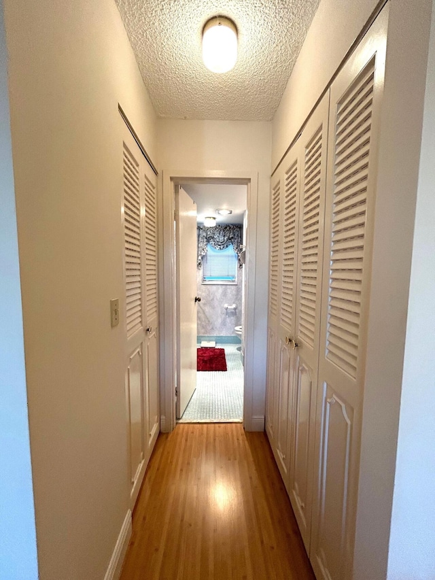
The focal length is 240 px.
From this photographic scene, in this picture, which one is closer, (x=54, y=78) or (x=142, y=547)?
(x=54, y=78)

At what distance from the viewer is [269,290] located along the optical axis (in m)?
1.85

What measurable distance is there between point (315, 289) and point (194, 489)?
54.6 inches

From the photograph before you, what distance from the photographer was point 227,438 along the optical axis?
6.12 feet

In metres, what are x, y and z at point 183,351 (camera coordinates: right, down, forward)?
(-0.30, 0.54, 2.11)

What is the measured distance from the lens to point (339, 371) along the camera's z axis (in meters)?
0.82

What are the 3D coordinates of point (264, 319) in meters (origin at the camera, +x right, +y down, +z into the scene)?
(0.37, 0.23, 1.88)

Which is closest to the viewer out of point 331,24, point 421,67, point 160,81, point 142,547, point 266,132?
point 421,67

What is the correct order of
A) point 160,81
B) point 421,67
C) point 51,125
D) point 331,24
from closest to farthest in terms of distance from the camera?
point 421,67
point 51,125
point 331,24
point 160,81

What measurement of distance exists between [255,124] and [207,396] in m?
2.47

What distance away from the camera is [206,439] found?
1.84m

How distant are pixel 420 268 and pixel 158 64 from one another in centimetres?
157

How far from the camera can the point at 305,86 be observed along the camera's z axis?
1133 mm

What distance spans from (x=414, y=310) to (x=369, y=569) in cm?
71

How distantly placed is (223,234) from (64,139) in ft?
12.6

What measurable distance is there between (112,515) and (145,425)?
552 millimetres

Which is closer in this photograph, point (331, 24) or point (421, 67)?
point (421, 67)

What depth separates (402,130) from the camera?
0.53 m

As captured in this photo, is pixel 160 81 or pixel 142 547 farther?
pixel 160 81

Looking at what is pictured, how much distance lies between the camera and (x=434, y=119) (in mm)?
481

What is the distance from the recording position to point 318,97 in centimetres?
99

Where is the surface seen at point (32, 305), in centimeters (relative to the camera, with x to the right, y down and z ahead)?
(-41, 3, 53)

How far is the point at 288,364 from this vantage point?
4.52 feet
